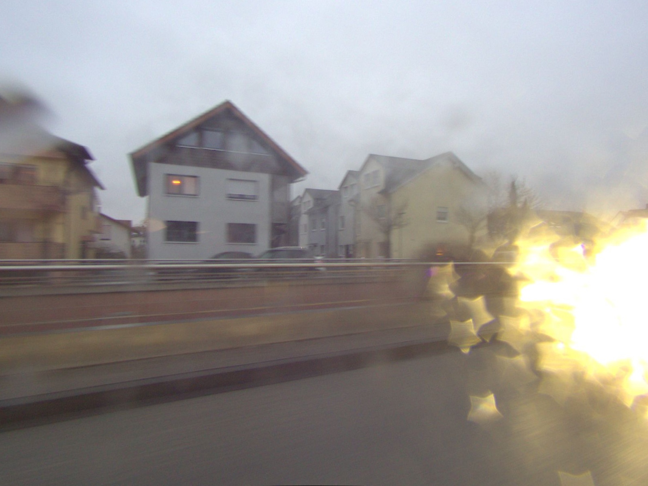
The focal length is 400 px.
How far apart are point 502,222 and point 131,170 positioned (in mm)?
35280

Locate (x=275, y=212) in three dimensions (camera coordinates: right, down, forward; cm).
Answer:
(-322, -199, 2646)

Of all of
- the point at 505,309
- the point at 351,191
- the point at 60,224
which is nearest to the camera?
the point at 505,309

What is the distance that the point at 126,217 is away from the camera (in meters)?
57.1

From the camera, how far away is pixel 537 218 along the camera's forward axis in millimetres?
25461

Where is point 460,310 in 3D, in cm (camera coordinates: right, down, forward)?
(250, 118, 735)

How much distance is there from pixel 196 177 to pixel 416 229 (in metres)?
17.0

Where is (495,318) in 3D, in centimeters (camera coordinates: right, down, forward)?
(319, 136, 747)

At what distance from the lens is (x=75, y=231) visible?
25.2 meters

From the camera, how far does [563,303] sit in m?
5.79

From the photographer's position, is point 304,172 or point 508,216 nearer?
point 304,172

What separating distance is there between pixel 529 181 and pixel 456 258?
121 feet

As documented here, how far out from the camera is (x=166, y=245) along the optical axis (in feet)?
77.5

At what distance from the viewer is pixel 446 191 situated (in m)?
33.0

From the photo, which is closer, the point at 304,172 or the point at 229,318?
the point at 229,318

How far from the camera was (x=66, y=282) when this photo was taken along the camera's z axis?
4316mm

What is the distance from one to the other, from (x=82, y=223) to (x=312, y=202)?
85.9 feet

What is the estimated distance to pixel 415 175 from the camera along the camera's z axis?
31.6 m

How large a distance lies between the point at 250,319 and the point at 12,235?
50.6 ft

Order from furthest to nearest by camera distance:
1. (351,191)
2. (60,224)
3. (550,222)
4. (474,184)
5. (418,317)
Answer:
(351,191)
(474,184)
(550,222)
(60,224)
(418,317)

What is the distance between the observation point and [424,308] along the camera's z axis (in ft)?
22.7

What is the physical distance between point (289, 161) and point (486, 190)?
18.3m

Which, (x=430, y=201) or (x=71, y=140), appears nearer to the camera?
(x=71, y=140)
